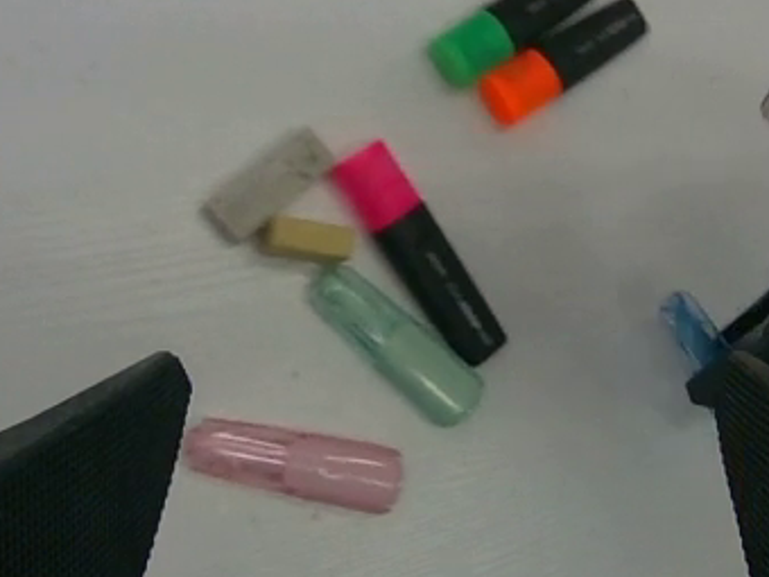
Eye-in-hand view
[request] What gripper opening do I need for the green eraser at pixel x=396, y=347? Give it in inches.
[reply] About 1.1 inches across.
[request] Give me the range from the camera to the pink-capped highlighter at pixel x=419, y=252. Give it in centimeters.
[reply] Depth: 36.9 centimeters.
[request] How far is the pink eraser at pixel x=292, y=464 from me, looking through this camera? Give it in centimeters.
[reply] The depth is 33.6 centimeters.
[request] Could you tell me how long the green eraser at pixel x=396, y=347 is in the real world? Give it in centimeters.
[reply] About 8.7 centimeters.
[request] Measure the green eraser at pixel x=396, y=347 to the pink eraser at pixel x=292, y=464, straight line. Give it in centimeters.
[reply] ~6.2 centimeters
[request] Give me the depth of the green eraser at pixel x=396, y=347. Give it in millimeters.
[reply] That's 363 millimeters.
